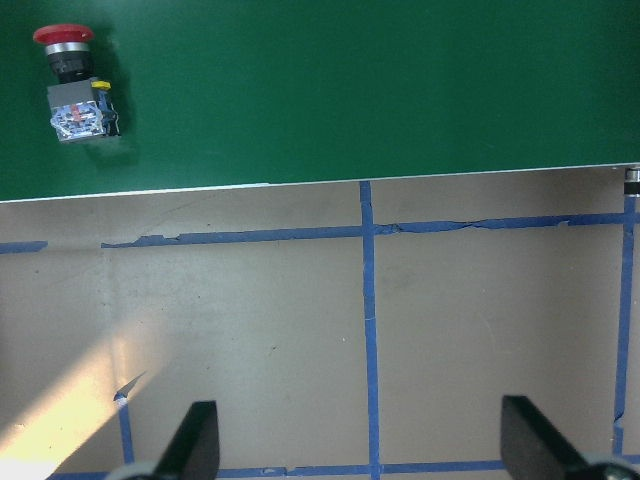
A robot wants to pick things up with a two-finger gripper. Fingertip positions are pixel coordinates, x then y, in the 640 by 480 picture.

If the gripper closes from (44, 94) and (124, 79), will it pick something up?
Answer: Yes

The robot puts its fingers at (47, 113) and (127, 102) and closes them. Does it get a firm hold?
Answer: Yes

